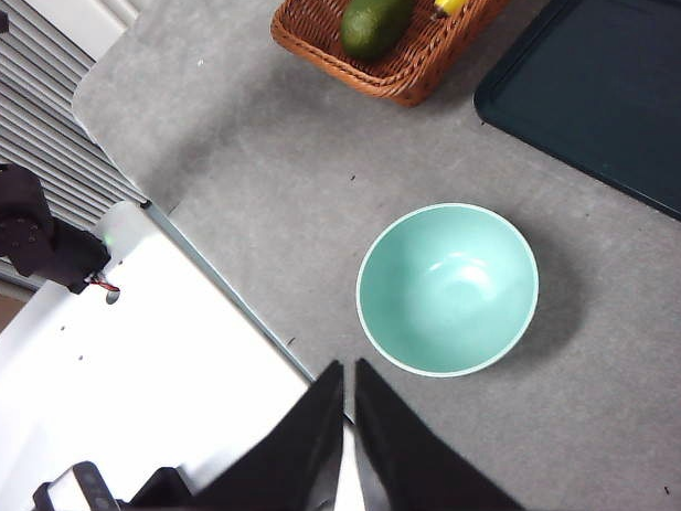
Comparing pixel (x=7, y=394) and the bowl at (x=448, y=289), the smaller distance from the camera belongs to the bowl at (x=448, y=289).
From where the picture was taken, pixel (x=274, y=363) is about 419 millimetres away.
The distance from the camera to pixel (x=75, y=442) is 476 millimetres.
